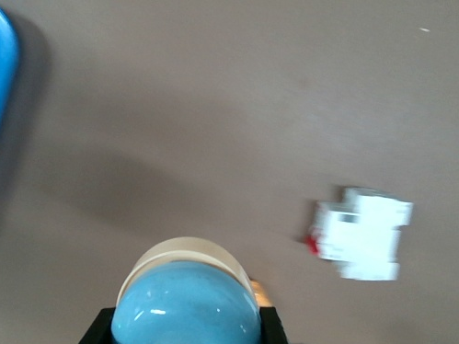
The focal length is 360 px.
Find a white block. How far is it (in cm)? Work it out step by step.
Pixel: (362, 236)
Opposite edges: (311, 222), (397, 243)
Apparent size = sqrt((397 - 311)^2 + (243 - 222)^2) = 89 px
Actual size: about 7.6 cm
Depth = focal length * actual size / apparent size = 360 * 7.6 / 89 = 30.7 cm
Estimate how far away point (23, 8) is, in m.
0.310
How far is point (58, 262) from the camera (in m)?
0.367
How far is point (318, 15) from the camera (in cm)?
30.0
